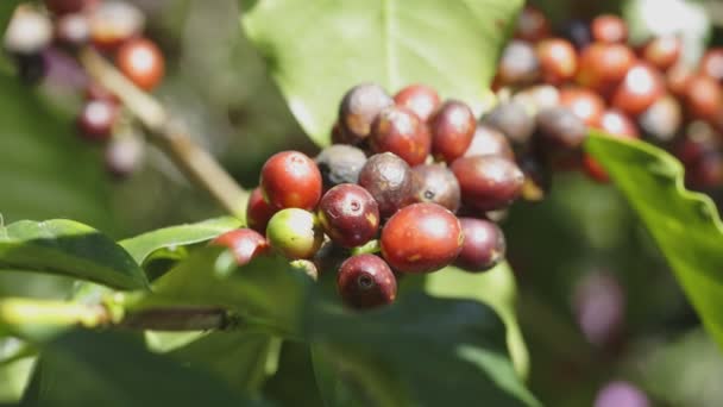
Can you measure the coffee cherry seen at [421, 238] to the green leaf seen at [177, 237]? About 4.7 centimetres
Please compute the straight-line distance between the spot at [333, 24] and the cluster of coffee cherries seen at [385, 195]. About 6.5 centimetres
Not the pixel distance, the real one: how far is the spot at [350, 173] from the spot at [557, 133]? About 6.0 centimetres
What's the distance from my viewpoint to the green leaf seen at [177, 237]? About 28.6 centimetres
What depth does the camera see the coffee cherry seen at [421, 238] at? About 27.3 centimetres
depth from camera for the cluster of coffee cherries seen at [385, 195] About 28.1 centimetres
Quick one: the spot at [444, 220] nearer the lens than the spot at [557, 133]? Yes
